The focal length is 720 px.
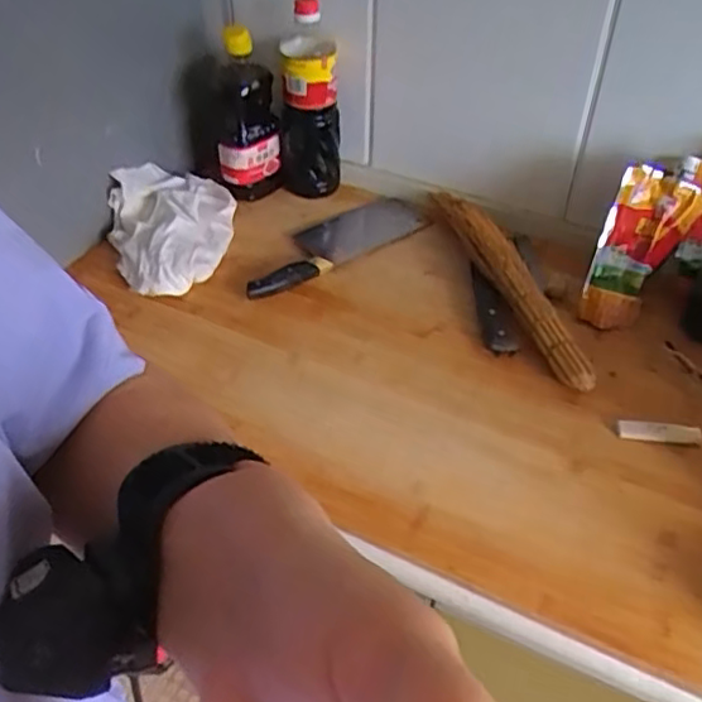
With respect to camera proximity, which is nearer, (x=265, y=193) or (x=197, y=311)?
(x=197, y=311)

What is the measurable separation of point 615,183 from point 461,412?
0.330 meters

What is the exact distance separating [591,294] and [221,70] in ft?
1.856

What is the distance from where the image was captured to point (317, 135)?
1.000 m

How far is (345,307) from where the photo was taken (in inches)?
36.14

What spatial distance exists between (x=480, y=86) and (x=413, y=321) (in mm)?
292

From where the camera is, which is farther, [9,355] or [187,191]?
[187,191]

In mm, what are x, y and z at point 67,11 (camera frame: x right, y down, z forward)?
(-393, -471, 1008)

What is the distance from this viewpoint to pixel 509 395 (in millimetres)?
793

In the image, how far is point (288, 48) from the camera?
931 millimetres

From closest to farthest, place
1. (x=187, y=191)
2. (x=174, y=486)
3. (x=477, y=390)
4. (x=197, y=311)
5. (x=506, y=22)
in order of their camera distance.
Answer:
1. (x=174, y=486)
2. (x=506, y=22)
3. (x=477, y=390)
4. (x=197, y=311)
5. (x=187, y=191)

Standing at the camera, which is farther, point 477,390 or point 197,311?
point 197,311

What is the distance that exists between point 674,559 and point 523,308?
0.324 meters

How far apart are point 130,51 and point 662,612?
946mm

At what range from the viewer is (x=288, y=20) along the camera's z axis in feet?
2.963

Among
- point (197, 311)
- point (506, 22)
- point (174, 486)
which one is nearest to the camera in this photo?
point (174, 486)

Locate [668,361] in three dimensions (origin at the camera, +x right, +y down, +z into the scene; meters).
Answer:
(0.368, 0.012, 0.832)

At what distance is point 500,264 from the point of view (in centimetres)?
89.8

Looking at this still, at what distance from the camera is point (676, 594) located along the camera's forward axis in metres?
0.631

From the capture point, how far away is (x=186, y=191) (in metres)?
0.991

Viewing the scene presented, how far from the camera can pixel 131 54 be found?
1.010 metres

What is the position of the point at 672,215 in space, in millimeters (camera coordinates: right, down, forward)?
(366, -155, 815)

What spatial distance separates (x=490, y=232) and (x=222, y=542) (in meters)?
0.774
